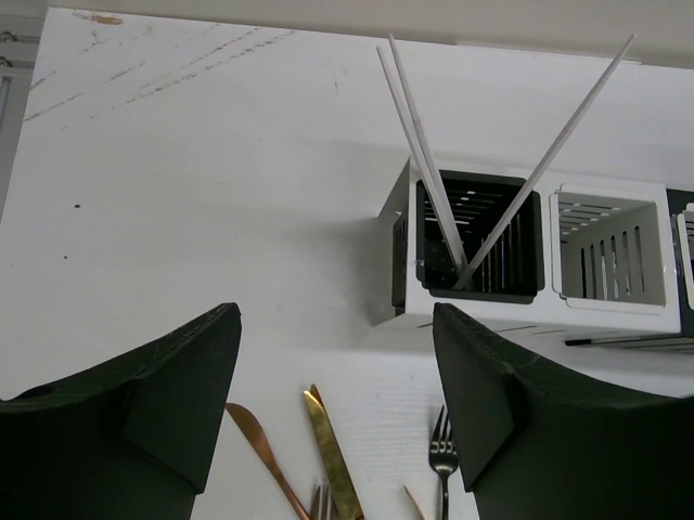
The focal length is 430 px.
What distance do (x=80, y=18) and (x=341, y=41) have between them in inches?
10.39

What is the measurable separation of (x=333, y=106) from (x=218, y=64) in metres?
0.12

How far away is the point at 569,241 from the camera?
15.32 inches

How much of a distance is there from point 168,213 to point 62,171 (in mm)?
106

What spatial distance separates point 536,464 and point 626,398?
0.057 feet

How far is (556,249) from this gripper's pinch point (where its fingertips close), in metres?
0.19

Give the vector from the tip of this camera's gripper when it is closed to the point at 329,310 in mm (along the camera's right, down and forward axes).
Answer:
(-13, 24, 235)

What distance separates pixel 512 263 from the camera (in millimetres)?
303

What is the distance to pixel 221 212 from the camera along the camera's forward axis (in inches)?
15.52

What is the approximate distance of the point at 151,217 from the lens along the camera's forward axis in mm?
386

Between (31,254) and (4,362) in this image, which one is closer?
(4,362)

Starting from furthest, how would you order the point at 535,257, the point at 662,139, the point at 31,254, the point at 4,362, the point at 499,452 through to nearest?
the point at 662,139, the point at 31,254, the point at 4,362, the point at 535,257, the point at 499,452

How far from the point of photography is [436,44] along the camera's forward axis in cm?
46.2

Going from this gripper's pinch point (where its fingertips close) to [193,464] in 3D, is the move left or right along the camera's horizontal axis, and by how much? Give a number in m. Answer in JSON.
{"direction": "left", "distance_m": 0.033}

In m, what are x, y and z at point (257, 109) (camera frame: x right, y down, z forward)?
(-0.093, -0.156, 0.422)

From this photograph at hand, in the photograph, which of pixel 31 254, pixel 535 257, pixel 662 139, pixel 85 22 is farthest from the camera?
pixel 662 139

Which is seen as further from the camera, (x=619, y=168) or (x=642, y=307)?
(x=619, y=168)

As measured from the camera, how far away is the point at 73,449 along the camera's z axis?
6.1 centimetres

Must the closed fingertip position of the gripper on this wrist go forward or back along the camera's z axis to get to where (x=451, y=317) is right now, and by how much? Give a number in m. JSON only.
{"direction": "back", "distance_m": 0.026}

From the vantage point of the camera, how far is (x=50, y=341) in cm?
35.2

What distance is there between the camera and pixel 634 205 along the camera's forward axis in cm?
30.3

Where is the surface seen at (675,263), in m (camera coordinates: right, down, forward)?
(0.221, -0.002, 0.285)

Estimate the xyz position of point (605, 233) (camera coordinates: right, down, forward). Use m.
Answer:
(0.207, -0.026, 0.342)

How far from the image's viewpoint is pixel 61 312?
1.177ft

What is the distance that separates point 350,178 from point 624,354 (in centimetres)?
31.4

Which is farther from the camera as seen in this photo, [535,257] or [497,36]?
[497,36]

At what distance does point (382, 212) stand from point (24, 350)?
0.33 meters
